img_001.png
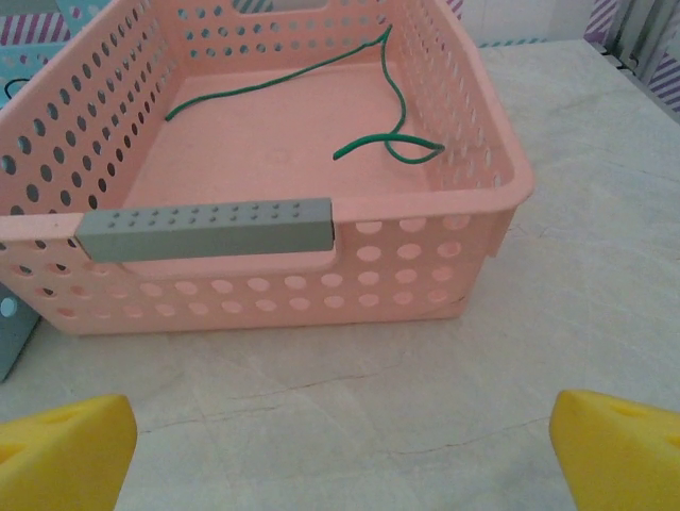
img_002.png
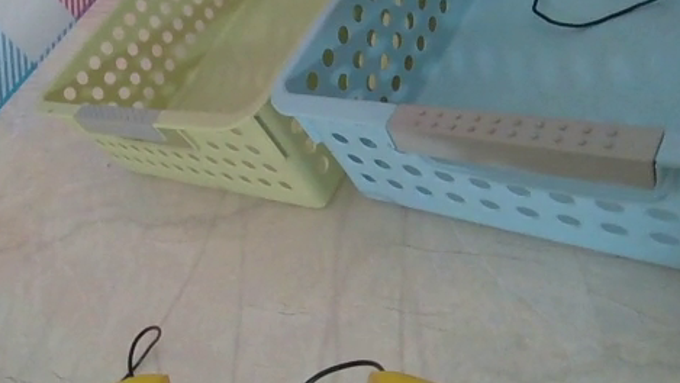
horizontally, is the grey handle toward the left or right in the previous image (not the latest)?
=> Left
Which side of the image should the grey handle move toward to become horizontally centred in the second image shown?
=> Left
